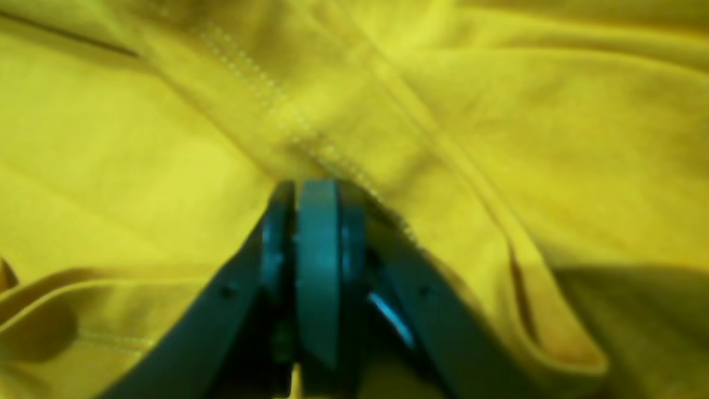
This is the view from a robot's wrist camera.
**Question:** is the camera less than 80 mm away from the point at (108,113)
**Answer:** No

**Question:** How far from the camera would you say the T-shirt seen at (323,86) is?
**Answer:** 119 mm.

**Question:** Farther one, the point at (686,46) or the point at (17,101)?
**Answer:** The point at (17,101), by depth.

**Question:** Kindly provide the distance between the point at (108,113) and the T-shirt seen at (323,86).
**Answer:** That's roughly 68 mm.

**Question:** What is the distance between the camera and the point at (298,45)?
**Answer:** It's 121 mm away.

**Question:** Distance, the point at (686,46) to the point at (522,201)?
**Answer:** Just about 43 mm.

